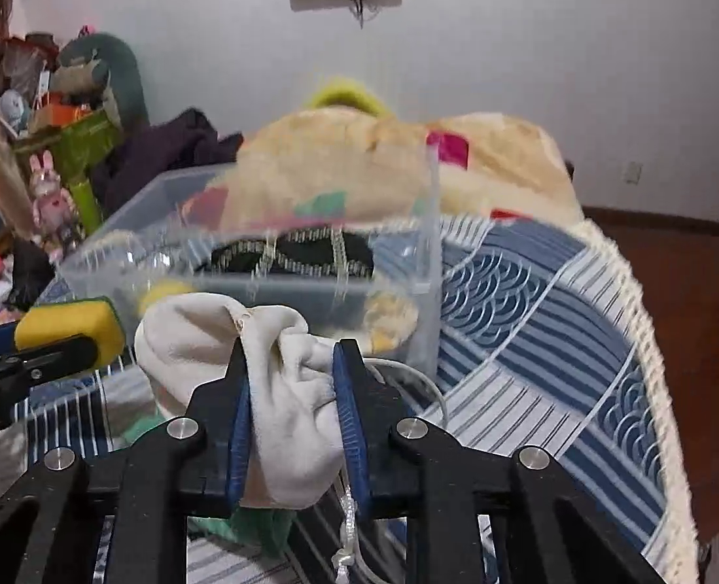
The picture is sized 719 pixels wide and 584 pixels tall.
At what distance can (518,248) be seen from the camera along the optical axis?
0.281 meters

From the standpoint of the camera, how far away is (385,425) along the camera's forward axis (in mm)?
85

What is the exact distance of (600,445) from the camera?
0.165 metres

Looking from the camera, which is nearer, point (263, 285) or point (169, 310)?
point (169, 310)

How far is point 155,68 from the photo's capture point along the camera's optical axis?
1.394 metres

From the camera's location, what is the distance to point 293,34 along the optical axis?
4.221 feet

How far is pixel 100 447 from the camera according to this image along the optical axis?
20.2 centimetres

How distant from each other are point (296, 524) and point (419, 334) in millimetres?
108

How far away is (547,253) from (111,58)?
5.914ft

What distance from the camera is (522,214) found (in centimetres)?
57.6

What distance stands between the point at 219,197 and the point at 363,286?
0.730ft

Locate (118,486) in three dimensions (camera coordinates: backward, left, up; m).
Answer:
(-0.061, 0.044, -0.039)

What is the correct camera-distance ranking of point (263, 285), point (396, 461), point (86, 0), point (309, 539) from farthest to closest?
point (86, 0) → point (263, 285) → point (309, 539) → point (396, 461)

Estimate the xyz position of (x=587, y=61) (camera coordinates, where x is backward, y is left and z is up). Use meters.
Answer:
(-1.184, -0.920, 0.832)

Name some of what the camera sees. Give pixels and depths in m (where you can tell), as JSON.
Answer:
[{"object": "white sock", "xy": [277, 377], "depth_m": 0.111}, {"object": "sponge", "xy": [68, 325], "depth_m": 0.167}, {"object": "bin", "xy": [408, 292], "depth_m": 0.176}, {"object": "white cord", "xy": [347, 535]}]

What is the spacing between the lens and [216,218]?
35.9cm

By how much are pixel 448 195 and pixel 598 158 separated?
1.260 m

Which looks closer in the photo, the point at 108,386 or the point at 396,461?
the point at 396,461
